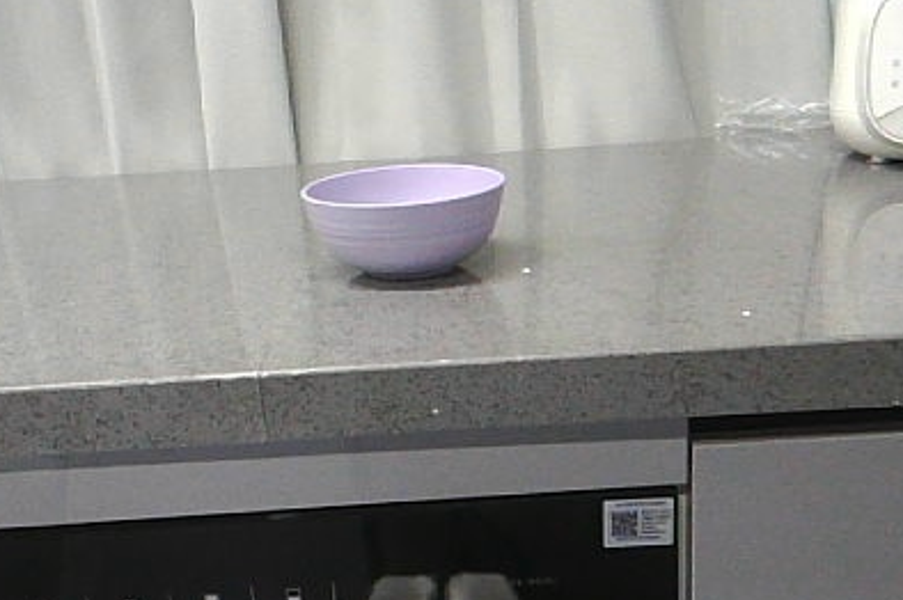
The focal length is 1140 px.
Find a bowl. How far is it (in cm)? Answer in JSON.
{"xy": [395, 218], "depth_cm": 69.2}
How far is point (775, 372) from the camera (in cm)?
59.3
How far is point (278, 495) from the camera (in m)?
0.639
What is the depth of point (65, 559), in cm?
65.5
